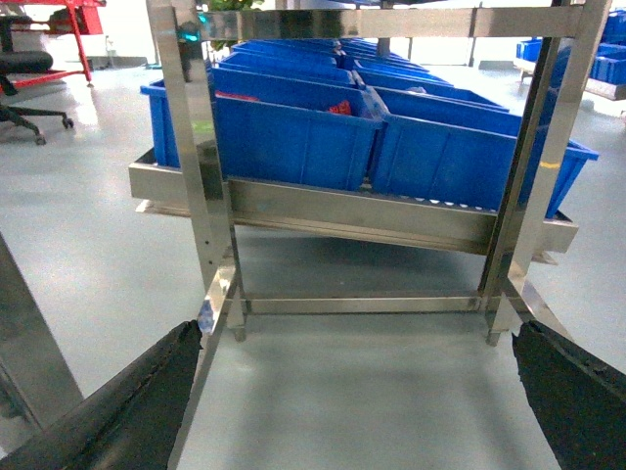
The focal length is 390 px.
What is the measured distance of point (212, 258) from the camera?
33.12 inches

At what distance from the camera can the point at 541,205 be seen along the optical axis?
2.335 ft

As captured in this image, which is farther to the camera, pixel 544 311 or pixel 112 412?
pixel 544 311

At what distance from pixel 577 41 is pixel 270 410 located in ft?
2.601

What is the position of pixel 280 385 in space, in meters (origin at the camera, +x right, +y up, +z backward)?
(-0.080, -0.284, -0.793)

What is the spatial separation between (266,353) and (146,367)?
2.682 feet

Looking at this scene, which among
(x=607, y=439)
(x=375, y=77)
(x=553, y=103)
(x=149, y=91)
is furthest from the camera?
(x=375, y=77)

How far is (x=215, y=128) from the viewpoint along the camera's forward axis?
65.0cm

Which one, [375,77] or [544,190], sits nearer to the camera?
[544,190]

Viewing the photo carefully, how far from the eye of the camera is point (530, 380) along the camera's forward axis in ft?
0.302

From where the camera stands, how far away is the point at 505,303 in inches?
32.20

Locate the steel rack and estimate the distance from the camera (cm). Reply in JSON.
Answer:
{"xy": [352, 210], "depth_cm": 84.3}

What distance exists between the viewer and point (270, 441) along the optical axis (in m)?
0.690

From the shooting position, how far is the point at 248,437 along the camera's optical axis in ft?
2.288

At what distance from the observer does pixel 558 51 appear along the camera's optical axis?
613mm

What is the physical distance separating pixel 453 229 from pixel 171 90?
24.54 inches

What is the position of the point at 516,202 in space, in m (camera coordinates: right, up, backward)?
(0.380, 0.082, -0.755)

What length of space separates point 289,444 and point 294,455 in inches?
0.94
